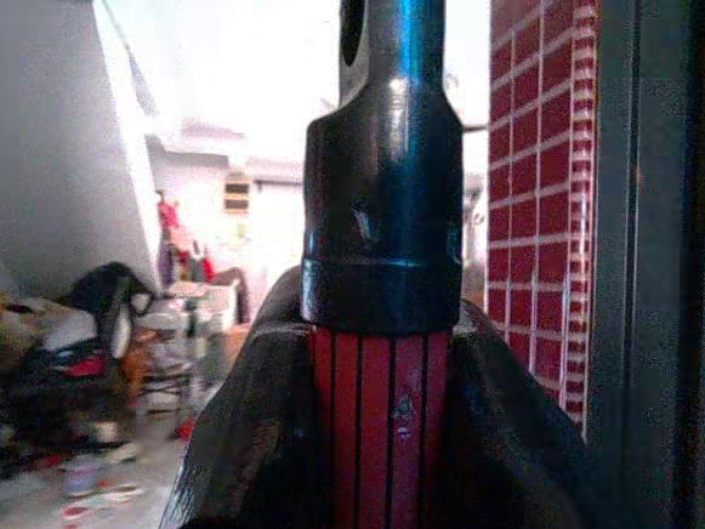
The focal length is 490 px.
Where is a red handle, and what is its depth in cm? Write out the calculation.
Location: (382, 385)
Endpoints: (327, 455), (437, 455)
Span in the image = 437 - 327 = 110 px
Real span: about 1.5 cm
Depth = focal length * real span / span in the image = 490 * 1.5 / 110 = 6.7 cm
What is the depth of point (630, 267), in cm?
44.1
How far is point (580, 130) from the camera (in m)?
0.439
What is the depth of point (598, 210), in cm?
43.9
